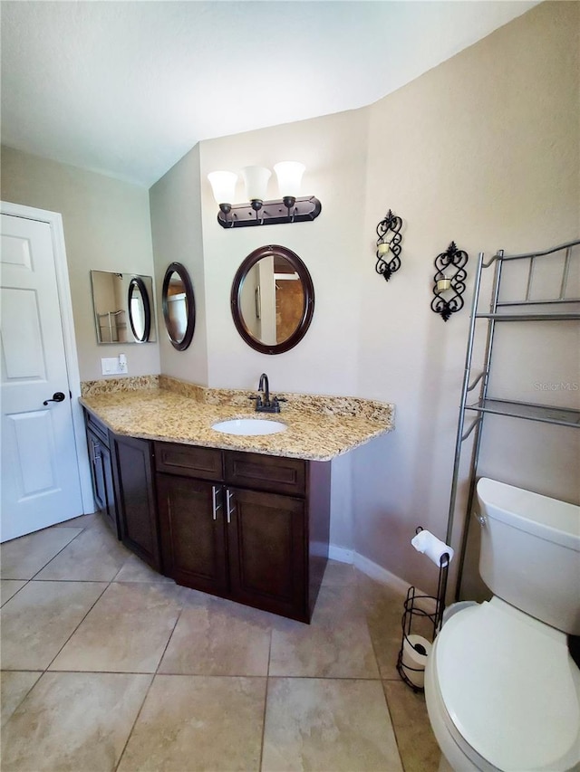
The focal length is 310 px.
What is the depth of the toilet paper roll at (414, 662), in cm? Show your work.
Endpoints: (419, 635), (410, 685)
Real size ≈ 20.4 cm
Size in pixels = √((419 − 410)² + (685 − 635)²) = 51 px
Distance = focal length × real size / size in pixels = 310 × 20.4 / 51 = 124.0 cm
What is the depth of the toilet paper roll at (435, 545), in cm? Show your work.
Endpoints: (414, 535), (450, 562)
Real size ≈ 17.0 cm
Size in pixels = √((450 − 414)² + (562 − 535)²) = 45 px
Distance = focal length × real size / size in pixels = 310 × 17.0 / 45 = 117.1 cm
